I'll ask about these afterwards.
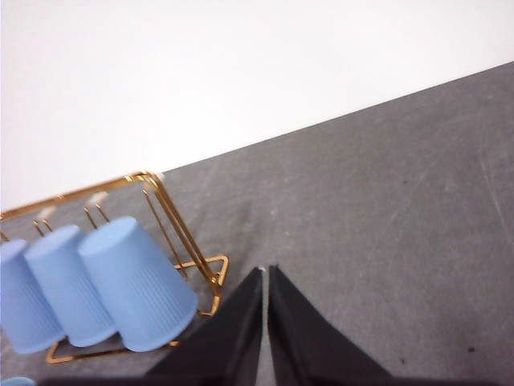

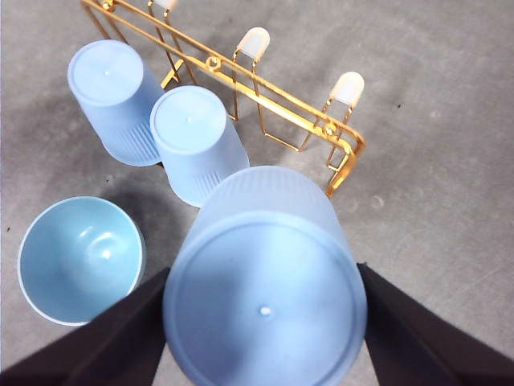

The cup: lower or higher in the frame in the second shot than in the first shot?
higher
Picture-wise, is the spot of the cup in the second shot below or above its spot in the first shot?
above
